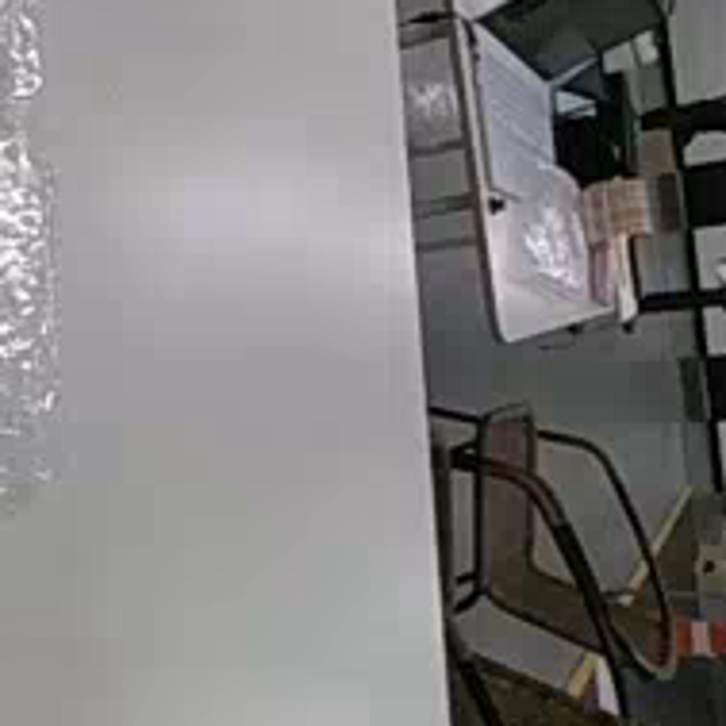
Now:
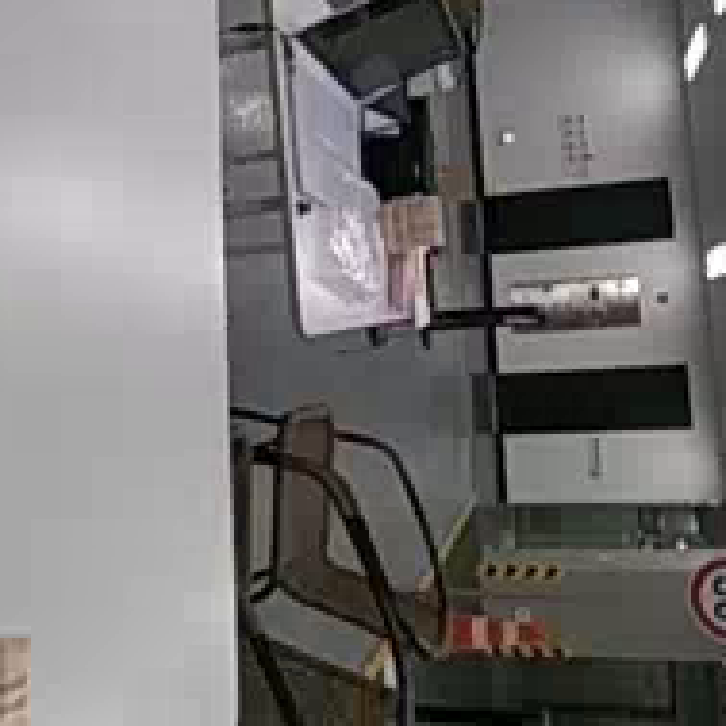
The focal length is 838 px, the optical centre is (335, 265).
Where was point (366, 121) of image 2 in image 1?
[559, 103]
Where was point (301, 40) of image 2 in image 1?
[484, 24]
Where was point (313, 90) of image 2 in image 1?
[500, 77]
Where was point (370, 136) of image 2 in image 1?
[564, 119]
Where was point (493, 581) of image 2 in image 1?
[712, 578]
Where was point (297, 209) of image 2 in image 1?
[489, 207]
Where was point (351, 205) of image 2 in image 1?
[547, 197]
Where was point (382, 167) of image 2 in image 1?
[577, 150]
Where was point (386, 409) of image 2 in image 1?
[587, 398]
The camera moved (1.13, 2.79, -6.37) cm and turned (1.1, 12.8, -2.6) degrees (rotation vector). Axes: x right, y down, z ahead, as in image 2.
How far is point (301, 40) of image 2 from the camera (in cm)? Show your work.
In image 1: (484, 24)
Lens distortion: small
Corrected for the turn = (484, 24) rotated by (-1.1, -12.8, 2.6) degrees = (305, 48)
Shift in y = 48 - 40 = 8 px, too small to triangulate
Depth: about 128.8 cm
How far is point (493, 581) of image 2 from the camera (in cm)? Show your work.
In image 1: (712, 578)
Lens distortion: small
Corrected for the turn = (712, 578) rotated by (-1.1, -12.8, 2.6) degrees = (493, 586)
Shift in y = 586 - 581 = 5 px, too small to triangulate
Depth: about 772.5 cm
